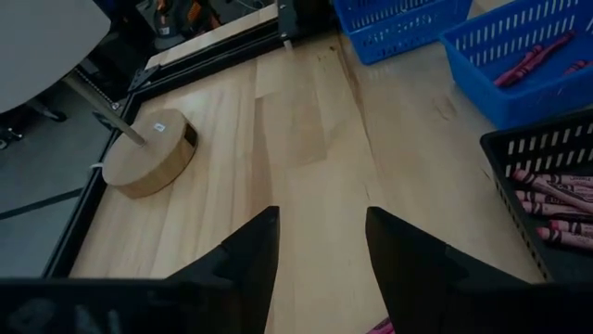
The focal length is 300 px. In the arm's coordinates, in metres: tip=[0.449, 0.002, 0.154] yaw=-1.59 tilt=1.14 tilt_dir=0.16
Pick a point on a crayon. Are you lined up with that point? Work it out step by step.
Crayon: at (557, 237)
Going straight down, the gripper lands at: (390, 332)
Offset right in the picture ≈ 0.122 m
Offset up in the picture ≈ 0.043 m
Picture right, in the arm's axes = (cos(yaw), sin(yaw)) = (cos(-1.59), sin(-1.59)) = (-0.019, -1.000)
Picture up, in the arm's axes = (-sin(yaw), cos(yaw)) = (1.000, -0.019)
Move = offset right × picture right + offset up × picture up = 0.122 × (-0.019, -1.000) + 0.043 × (1.000, -0.019) = (0.041, -0.123) m
New position = tip + move = (0.449, 0.002) + (0.041, -0.123) = (0.490, -0.121) m
Distance to move = √(0.041² + (-0.123)²) = 0.130 m
Lined up (within 0.02 m)? 0.130 ≥ 0.02, so no
